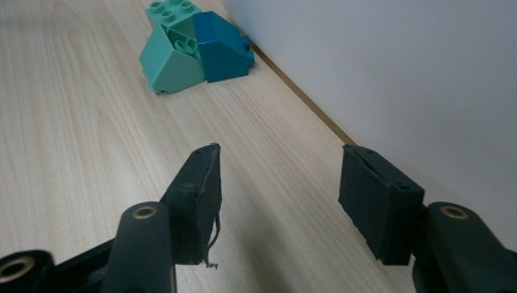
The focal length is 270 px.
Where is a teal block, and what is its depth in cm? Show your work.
Position in the image: (170, 56)
Endpoints: (161, 27), (178, 90)
Span in pixels = √((178 - 161)² + (90 - 27)²) = 65 px
Actual span ≈ 4.0 cm
Depth = focal length × actual span / span in pixels = 270 × 4.0 / 65 = 16.6 cm
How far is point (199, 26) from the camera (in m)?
0.162
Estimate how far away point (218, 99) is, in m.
0.173
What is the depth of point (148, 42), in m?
0.171
